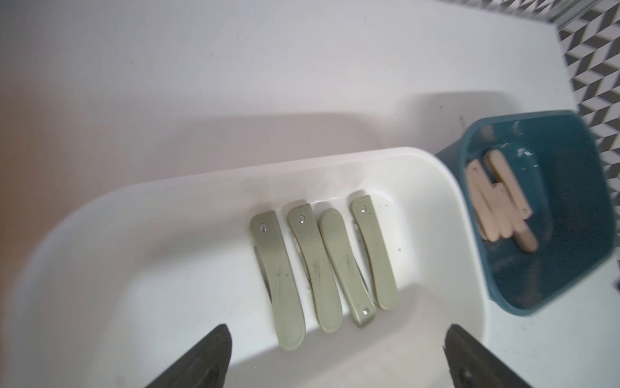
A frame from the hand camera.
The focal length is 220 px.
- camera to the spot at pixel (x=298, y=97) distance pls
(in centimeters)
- around 20.8 cm
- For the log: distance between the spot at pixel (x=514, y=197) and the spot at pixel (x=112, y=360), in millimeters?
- around 418 mm
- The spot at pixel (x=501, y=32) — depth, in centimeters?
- around 34.9 cm
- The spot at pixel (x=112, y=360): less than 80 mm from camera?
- no
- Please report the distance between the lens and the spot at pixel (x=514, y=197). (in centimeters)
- around 28.2 cm
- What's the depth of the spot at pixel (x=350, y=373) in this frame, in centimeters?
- around 18.9 cm
